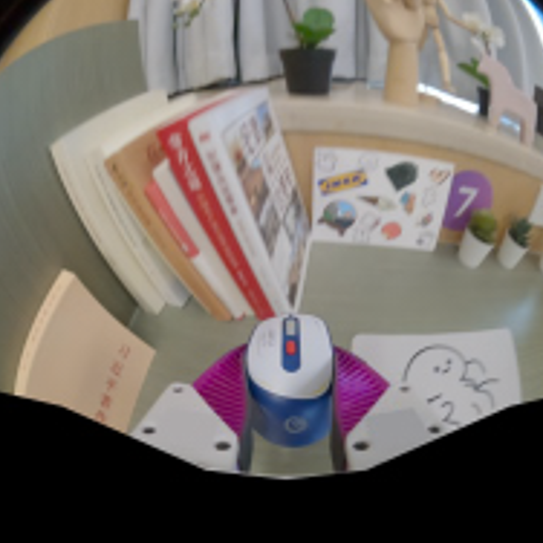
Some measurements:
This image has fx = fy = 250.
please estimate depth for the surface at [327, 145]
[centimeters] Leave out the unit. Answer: 30.0
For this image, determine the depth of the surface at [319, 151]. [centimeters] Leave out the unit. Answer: 30.7
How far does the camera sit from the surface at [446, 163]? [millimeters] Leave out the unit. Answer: 269
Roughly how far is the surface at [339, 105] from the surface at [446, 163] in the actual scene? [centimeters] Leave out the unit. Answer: 17.4
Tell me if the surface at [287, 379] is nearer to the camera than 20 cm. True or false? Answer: True.
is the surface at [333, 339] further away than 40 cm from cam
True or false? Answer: False.
